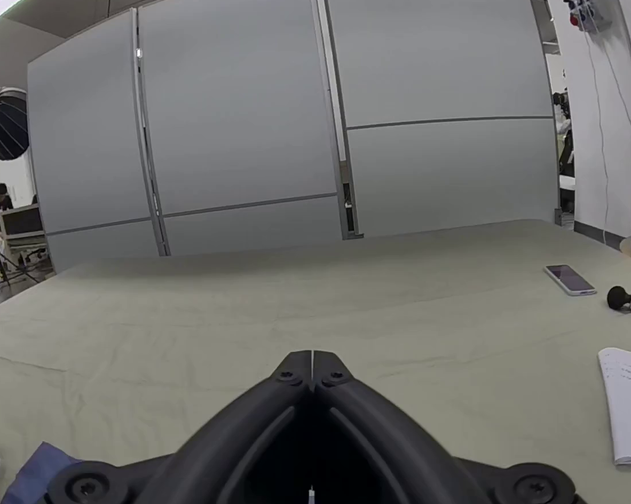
Prompt: So how far away from us is the phone at pixel (567,277) in this picture in cm? Answer in JSON.
Response: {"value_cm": 60.9}

Prompt: Is distance camera to the point at (482,208) smaller than 60 centimeters? Answer in JSON.
Response: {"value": false}

Prompt: Range to the point at (582,150) in cm? Answer in JSON.
Response: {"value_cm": 182.2}

Prompt: Could you estimate how far the point at (322,252) is from the camera in cm? Answer in JSON.
Response: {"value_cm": 109.2}

Prompt: In this photo, does the point at (585,332) lie less than 30 centimeters from the point the shot was taken from? Answer in JSON.
Response: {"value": false}

Prompt: What's the distance between the point at (469,446) and the phone at pixel (567,277) in cm? Answer in JSON.
Response: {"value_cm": 53.2}

Prompt: From where the camera stands, is the point at (428,471) or the point at (524,107) closer? Answer in JSON.
Response: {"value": "point at (428,471)"}

